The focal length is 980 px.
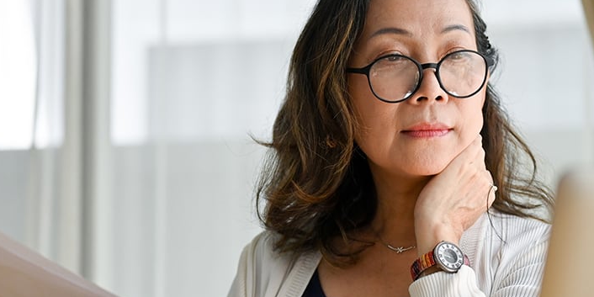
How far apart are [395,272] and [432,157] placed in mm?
196

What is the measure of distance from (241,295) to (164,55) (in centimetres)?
139

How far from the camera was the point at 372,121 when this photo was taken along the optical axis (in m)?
1.43

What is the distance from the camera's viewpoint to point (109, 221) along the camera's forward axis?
2.83 m

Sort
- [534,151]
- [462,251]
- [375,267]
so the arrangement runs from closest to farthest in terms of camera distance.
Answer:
[462,251]
[375,267]
[534,151]

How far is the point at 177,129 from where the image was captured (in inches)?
110

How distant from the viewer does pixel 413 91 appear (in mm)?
1386

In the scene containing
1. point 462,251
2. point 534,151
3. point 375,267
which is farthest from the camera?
point 534,151

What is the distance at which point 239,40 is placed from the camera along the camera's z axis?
278cm

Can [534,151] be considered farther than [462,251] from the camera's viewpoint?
Yes

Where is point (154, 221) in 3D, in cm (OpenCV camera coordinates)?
(-41, 21, 279)

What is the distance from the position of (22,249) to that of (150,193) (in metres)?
1.76

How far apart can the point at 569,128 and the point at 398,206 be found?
4.01 ft

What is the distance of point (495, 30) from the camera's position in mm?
2651

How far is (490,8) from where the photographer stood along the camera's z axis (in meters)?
2.66

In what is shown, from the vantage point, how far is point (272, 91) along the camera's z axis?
2744 mm

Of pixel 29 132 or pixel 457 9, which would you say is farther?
pixel 29 132

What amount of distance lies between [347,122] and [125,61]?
58.7 inches

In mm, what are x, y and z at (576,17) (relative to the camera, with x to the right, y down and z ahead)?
(736, -348, 2650)

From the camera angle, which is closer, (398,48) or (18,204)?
(398,48)

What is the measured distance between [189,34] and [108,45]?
253 millimetres

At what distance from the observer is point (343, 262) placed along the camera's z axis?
1.52m

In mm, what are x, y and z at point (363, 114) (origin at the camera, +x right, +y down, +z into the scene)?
(96, -51, 1454)
